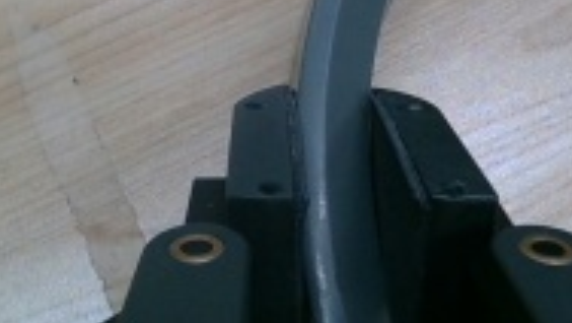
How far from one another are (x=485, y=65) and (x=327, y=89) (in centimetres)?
4.9

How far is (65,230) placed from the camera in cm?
10.8

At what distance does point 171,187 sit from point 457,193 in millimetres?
54

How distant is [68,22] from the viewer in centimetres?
12.6

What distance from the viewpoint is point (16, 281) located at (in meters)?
0.104

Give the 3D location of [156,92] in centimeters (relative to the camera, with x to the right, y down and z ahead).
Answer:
(-2.4, -1.3, 12.1)

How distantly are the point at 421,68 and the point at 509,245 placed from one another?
6.3 centimetres

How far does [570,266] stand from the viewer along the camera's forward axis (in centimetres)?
6.9

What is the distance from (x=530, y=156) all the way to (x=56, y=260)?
0.085 m

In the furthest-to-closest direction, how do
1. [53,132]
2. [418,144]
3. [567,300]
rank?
[53,132], [418,144], [567,300]

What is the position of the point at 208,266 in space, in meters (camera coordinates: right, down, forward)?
(-0.008, 0.011, 0.070)

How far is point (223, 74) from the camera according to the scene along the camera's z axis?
0.124m

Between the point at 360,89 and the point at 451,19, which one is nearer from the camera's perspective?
the point at 360,89

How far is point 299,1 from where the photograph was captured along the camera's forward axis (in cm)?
13.3

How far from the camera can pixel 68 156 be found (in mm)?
114

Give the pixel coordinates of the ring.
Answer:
(345, 50)

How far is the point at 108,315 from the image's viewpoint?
0.103 meters

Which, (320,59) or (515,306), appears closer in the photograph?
(515,306)
